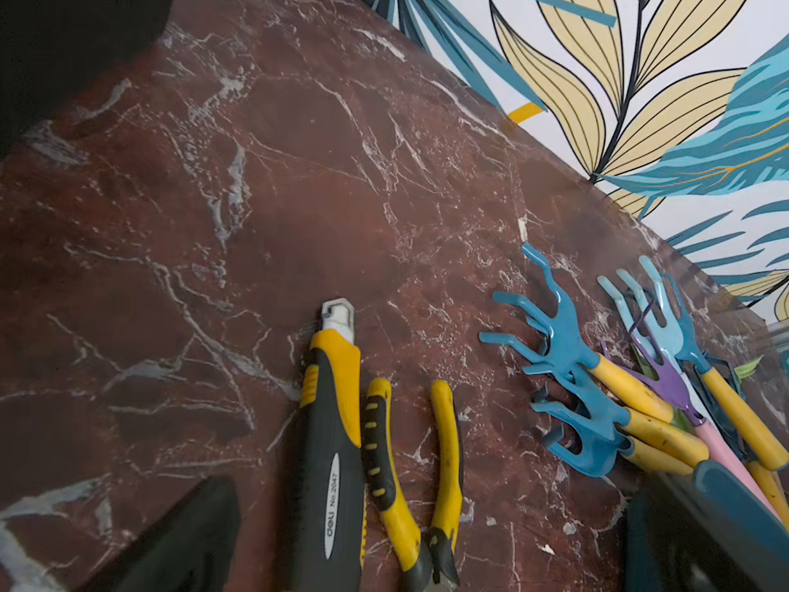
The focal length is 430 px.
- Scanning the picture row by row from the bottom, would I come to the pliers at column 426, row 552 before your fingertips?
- Yes.
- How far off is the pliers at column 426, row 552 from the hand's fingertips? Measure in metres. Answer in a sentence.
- The straight-line distance between the gripper tips and the pliers at column 426, row 552 is 0.148m.
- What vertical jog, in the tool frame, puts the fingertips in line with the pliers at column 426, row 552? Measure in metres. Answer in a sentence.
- The up/down offset of the pliers at column 426, row 552 from the tool axis, in the tool frame, is 0.133m down.
